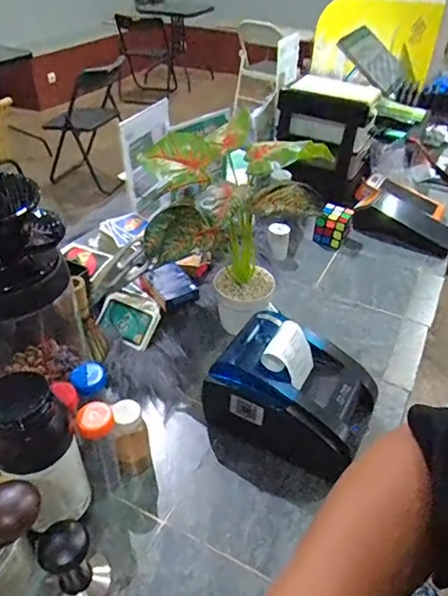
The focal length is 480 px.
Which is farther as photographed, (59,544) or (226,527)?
(226,527)

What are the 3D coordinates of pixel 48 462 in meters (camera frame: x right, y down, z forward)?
(-0.149, 0.140, 0.407)

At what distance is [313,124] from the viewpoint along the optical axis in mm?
951

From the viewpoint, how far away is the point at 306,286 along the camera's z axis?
792mm

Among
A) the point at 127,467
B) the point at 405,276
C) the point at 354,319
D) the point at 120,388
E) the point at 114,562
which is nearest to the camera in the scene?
the point at 114,562

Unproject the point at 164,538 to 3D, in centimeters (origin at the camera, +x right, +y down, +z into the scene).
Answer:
(-5.9, 24.0, 47.7)

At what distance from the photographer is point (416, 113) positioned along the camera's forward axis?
3.858 feet

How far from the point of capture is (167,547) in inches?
18.50

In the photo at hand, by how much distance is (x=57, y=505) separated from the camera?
451 mm

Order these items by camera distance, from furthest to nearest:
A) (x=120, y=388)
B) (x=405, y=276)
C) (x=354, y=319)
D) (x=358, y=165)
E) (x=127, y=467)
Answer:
(x=358, y=165) → (x=405, y=276) → (x=354, y=319) → (x=120, y=388) → (x=127, y=467)

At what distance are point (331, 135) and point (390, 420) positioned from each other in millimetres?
583

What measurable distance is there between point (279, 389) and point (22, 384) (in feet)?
0.838

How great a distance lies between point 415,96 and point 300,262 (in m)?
0.794

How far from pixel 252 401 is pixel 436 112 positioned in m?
1.050

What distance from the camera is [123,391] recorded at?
599mm

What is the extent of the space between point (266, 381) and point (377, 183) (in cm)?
66.3

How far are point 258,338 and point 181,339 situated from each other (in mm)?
163

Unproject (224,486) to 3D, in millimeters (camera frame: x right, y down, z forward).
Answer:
(1, 206, 523)

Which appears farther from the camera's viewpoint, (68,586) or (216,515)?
(216,515)

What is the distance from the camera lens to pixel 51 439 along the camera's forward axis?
0.406 meters

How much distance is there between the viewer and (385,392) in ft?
2.060

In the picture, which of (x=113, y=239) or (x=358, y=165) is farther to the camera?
(x=358, y=165)

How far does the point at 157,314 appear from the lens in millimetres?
665
